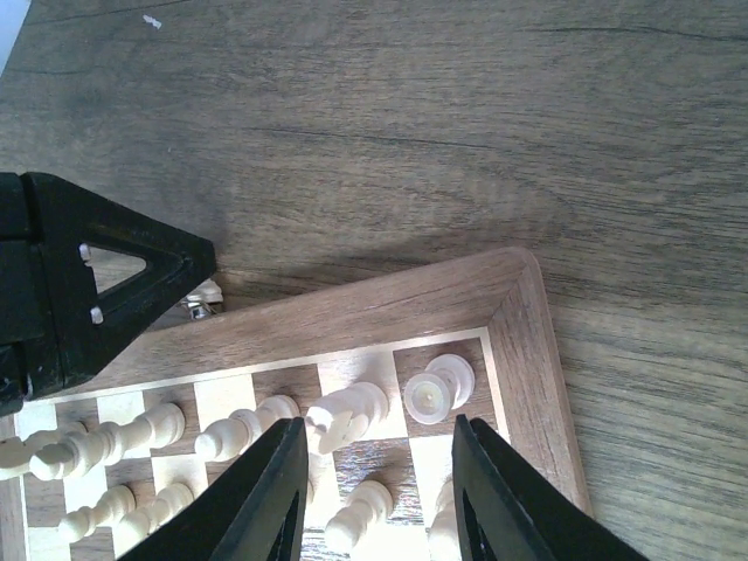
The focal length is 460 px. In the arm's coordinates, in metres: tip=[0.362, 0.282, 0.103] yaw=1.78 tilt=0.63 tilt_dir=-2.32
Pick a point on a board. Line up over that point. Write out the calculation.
Board: pixel (479, 309)
Spot straight below the gripper: (422, 414)
Gap right in the image: about 0.010 m
Gap up in the image: about 0.029 m
Image right, in the arm's axes = (cos(yaw), sin(yaw)) = (cos(1.78), sin(1.78)) = (-0.208, 0.978)
Image up, in the arm's axes = (-sin(yaw), cos(yaw)) = (-0.978, -0.208)
Move = gap right * image right + gap up * image up = 0.010 * (-0.208, 0.978) + 0.029 * (-0.978, -0.208) = (-0.030, 0.004) m
New position = tip + move = (0.362, 0.282) + (-0.030, 0.004) = (0.332, 0.286) m
Length of the move = sqrt((-0.030)^2 + 0.004^2) = 0.030 m
Lined up to begin with (within 0.02 m)? 0.030 >= 0.02, so no
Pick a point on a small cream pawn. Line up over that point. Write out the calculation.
Small cream pawn: pixel (231, 435)
Spot straight below the gripper: (422, 414)
Gap right in the image: about -0.061 m
Gap up in the image: about -0.012 m
Image right, in the arm's axes = (cos(yaw), sin(yaw)) = (cos(1.78), sin(1.78)) = (-0.208, 0.978)
Image up, in the arm's axes = (-sin(yaw), cos(yaw)) = (-0.978, -0.208)
Move = gap right * image right + gap up * image up = -0.061 * (-0.208, 0.978) + (-0.012) * (-0.978, -0.208) = (0.024, -0.057) m
New position = tip + move = (0.362, 0.282) + (0.024, -0.057) = (0.386, 0.225) m
Length of the move = sqrt(0.024^2 + (-0.057)^2) = 0.062 m
Lined up to begin with (within 0.02 m)? 0.062 >= 0.02, so no
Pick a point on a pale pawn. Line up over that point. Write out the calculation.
Pale pawn: pixel (78, 452)
Spot straight below the gripper: (422, 414)
Gap right in the image: about -0.117 m
Gap up in the image: about -0.021 m
Image right, in the arm's axes = (cos(yaw), sin(yaw)) = (cos(1.78), sin(1.78)) = (-0.208, 0.978)
Image up, in the arm's axes = (-sin(yaw), cos(yaw)) = (-0.978, -0.208)
Move = gap right * image right + gap up * image up = -0.117 * (-0.208, 0.978) + (-0.021) * (-0.978, -0.208) = (0.045, -0.110) m
New position = tip + move = (0.362, 0.282) + (0.045, -0.110) = (0.407, 0.172) m
Length of the move = sqrt(0.045^2 + (-0.110)^2) = 0.119 m
Lined up to begin with (within 0.02 m)? 0.119 >= 0.02, so no
